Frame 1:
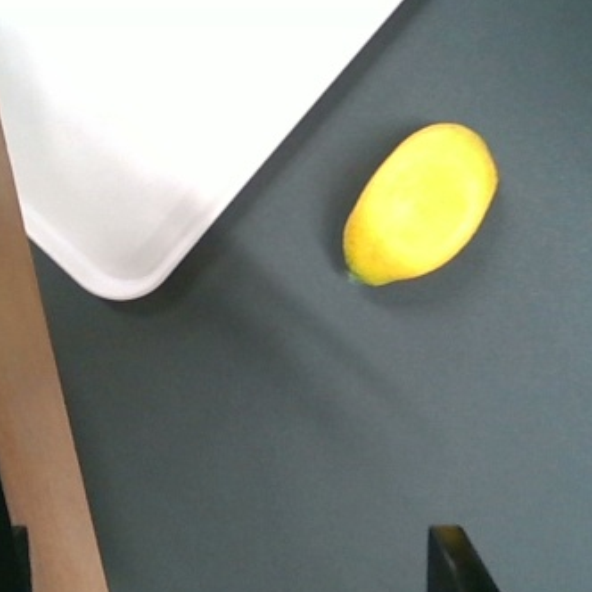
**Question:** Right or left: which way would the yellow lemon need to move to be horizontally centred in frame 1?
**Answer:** left

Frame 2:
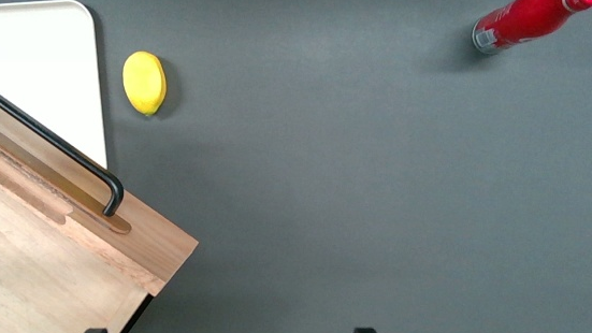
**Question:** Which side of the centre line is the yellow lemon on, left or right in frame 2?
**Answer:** left

